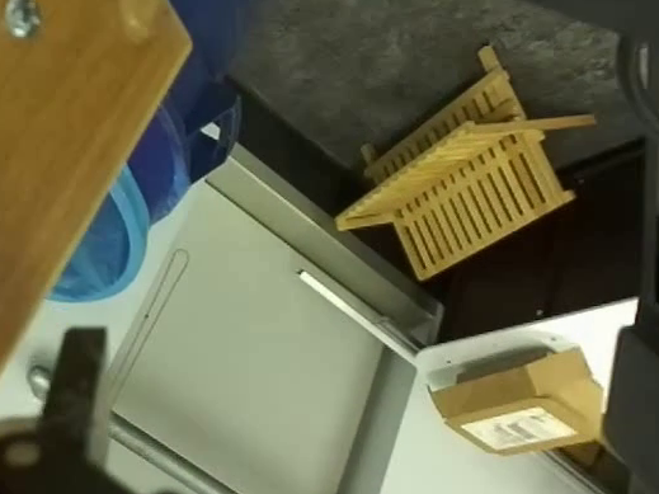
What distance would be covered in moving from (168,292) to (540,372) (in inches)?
32.32

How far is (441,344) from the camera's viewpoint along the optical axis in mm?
2292

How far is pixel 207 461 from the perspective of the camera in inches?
78.54

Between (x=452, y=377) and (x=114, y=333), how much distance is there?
859mm

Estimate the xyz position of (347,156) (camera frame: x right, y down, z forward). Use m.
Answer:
(0.039, -0.226, 2.370)

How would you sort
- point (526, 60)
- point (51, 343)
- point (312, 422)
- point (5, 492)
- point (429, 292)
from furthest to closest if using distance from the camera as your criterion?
point (429, 292)
point (312, 422)
point (526, 60)
point (51, 343)
point (5, 492)

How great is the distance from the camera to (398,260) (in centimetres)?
240.8

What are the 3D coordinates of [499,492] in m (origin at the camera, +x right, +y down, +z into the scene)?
(0.416, 0.616, 2.450)

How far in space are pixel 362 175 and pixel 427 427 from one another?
2.099ft

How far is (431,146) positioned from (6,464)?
6.778ft

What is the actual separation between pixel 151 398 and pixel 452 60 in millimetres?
961

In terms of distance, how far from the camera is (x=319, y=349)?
225.8cm

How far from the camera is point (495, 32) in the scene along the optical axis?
1964 millimetres

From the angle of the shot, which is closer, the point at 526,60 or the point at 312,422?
the point at 526,60

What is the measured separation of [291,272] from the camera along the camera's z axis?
227.7 centimetres

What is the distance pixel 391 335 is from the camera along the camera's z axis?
2360mm

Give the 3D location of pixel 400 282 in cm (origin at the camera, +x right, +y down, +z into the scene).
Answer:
(17.0, 8.9, 239.4)

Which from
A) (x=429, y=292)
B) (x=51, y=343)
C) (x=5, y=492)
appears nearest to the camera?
(x=5, y=492)

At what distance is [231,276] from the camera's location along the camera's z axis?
2173 millimetres

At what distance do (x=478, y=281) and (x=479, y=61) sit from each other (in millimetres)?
544

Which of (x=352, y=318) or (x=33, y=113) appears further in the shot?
(x=352, y=318)

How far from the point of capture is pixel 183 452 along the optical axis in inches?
77.33
